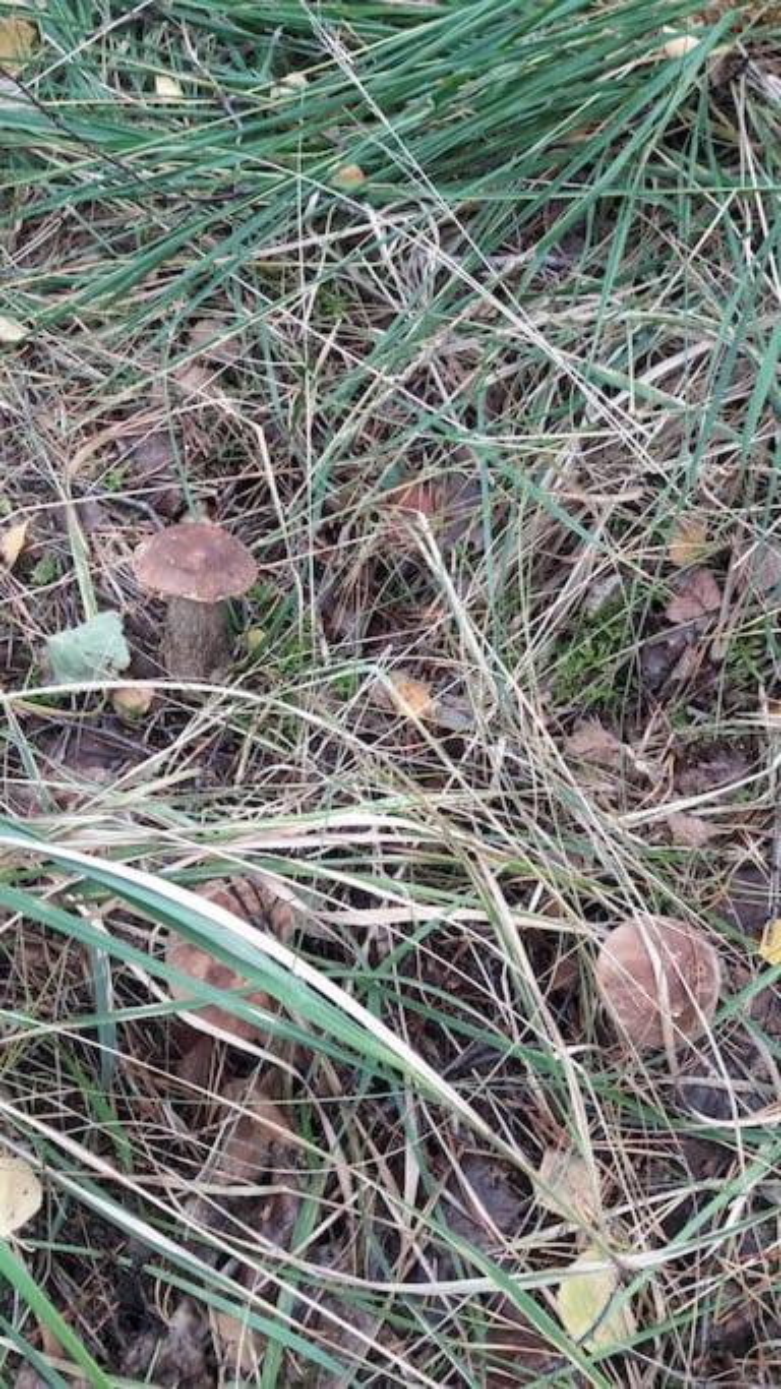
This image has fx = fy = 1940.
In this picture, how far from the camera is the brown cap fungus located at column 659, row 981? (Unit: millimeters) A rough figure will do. 838mm
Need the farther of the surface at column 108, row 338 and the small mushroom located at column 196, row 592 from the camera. the surface at column 108, row 338
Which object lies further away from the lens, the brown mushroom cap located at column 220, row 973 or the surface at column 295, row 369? the surface at column 295, row 369
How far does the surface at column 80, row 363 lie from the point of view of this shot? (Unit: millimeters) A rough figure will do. 1046mm
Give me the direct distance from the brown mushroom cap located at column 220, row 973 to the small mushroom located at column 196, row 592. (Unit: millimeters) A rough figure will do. 178mm
